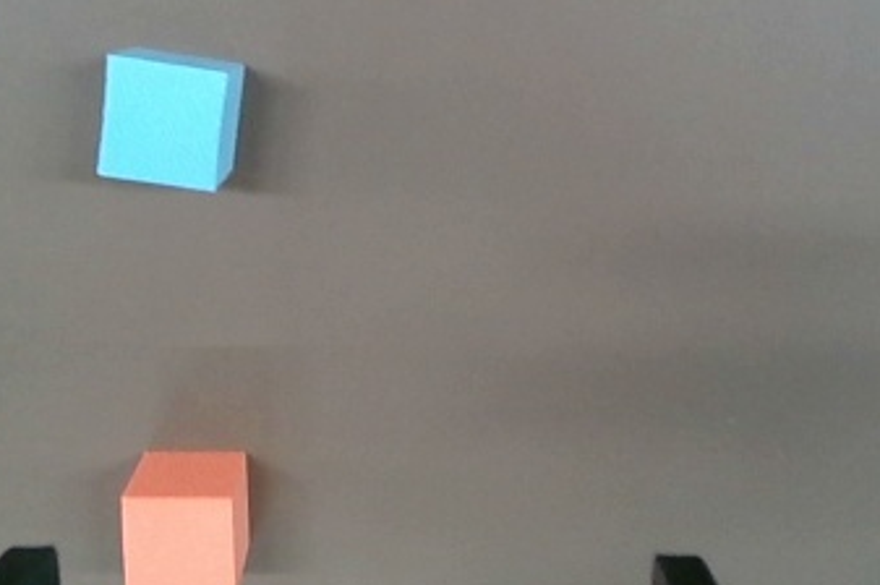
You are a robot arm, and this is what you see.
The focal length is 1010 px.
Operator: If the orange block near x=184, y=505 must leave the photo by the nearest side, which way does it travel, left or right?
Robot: Left.
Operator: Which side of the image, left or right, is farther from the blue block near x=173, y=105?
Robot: Right.
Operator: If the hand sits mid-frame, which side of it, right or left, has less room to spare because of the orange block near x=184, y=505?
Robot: Left.
